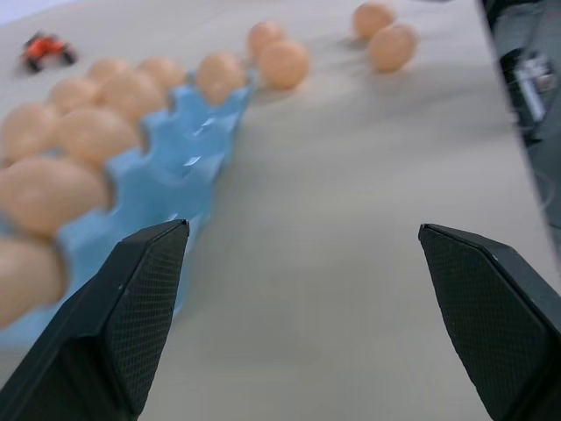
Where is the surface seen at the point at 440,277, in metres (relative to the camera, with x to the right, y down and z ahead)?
(0.043, 0.018, 0.093)

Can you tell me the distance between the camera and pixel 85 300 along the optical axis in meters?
0.06

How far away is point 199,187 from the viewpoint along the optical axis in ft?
0.69

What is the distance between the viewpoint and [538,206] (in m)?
0.18

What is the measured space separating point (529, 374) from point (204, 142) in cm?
20.7

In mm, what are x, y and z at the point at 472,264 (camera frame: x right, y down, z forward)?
(42, 11, 75)

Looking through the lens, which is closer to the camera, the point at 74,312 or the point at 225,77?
the point at 74,312

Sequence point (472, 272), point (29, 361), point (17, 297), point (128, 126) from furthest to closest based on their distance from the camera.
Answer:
point (128, 126), point (17, 297), point (472, 272), point (29, 361)

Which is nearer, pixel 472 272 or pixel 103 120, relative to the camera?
pixel 472 272

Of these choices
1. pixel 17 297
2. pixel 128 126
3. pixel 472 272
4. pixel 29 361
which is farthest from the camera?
pixel 128 126

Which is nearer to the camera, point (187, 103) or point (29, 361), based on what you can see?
point (29, 361)

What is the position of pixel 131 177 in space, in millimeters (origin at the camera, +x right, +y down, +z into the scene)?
(-75, -18, 175)

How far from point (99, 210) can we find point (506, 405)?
168mm

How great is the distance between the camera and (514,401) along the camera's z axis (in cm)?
6.3

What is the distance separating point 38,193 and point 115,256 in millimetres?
108

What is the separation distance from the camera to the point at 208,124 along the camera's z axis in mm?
238

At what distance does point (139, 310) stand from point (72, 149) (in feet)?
0.48

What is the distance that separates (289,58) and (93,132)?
17.9 centimetres

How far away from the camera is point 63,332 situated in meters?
0.06

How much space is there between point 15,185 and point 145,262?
0.400 feet

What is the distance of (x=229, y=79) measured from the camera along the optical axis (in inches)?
10.34

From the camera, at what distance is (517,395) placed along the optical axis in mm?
63

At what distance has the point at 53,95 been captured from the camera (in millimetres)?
233
